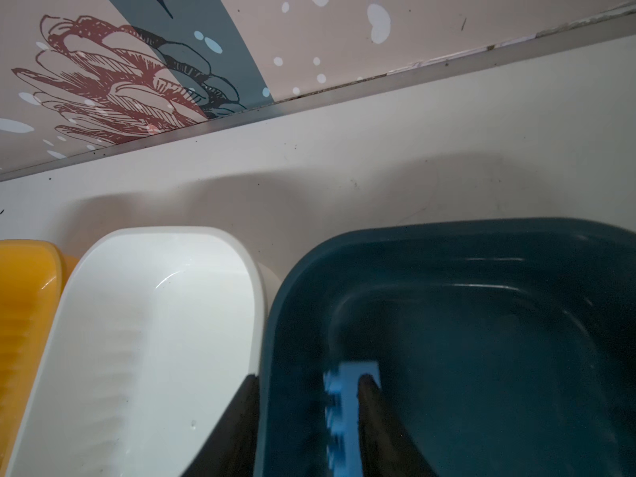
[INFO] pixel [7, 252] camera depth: 23.6 centimeters
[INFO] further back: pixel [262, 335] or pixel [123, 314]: pixel [123, 314]
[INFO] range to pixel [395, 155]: 20.1 centimeters
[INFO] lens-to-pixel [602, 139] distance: 16.3 centimeters
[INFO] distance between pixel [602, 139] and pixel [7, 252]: 46.5 centimeters
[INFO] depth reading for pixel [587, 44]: 18.2 centimeters
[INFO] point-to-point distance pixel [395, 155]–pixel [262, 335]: 15.1 centimeters
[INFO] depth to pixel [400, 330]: 16.5 centimeters
